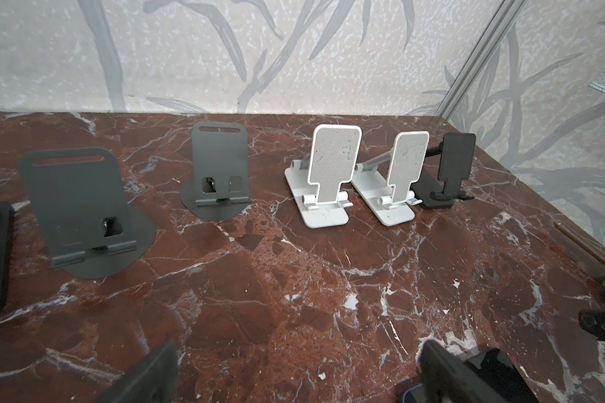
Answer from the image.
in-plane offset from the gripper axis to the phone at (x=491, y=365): right: 19.5 centimetres, down: 16.1 centimetres
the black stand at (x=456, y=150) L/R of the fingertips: right
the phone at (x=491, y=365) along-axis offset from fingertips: 10.1 centimetres
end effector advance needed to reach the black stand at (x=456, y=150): 32.3 centimetres
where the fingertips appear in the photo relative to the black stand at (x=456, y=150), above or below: below
